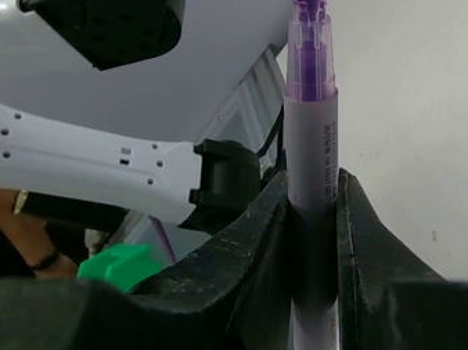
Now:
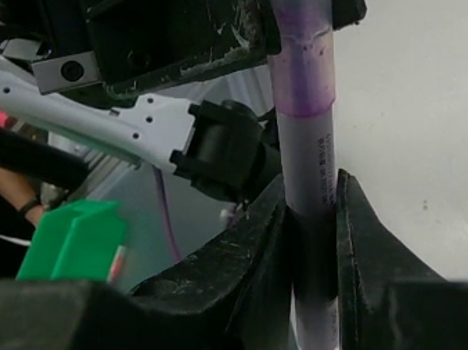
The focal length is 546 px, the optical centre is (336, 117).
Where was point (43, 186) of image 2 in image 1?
[86, 231]
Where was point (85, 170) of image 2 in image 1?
[121, 213]
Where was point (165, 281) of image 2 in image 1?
on the gripper
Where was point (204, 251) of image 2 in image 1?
on the gripper
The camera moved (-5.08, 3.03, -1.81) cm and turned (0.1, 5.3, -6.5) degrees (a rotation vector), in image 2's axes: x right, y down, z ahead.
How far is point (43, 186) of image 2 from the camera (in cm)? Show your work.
In image 1: (86, 231)
Lens distortion: small
Without the rotation = (86, 231) rotated by (-0.1, -5.3, 6.5) degrees = (10, 204)
Parallax in x = 10 - 43 = -33 px
Pixels from centre = 10 - 336 = -326 px
Depth = (focal length * move right - pixels from centre * move ahead) / parallax = (546 * (-5.08) - (-326) * (-1.81)) / (-33) = (-2773.68 - 590.06) / (-33) = -3363.74 / (-33) = 101.9 cm
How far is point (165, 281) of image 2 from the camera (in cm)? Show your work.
In image 1: it moves with the camera, so can't triangulate
Depth ~ 7.8 cm
